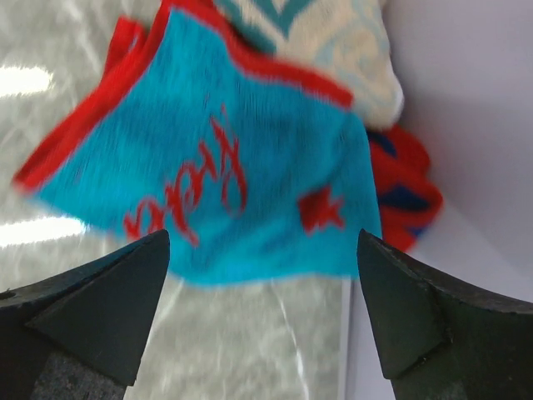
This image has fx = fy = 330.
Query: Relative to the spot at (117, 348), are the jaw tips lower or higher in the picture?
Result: In the picture, the jaw tips appear higher than the spot at (117, 348).
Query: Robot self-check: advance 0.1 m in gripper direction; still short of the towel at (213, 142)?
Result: Nope.
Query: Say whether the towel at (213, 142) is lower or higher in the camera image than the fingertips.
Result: The towel at (213, 142) is higher in the camera image.
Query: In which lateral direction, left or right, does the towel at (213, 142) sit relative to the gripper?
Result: The towel at (213, 142) lies to the gripper's left.
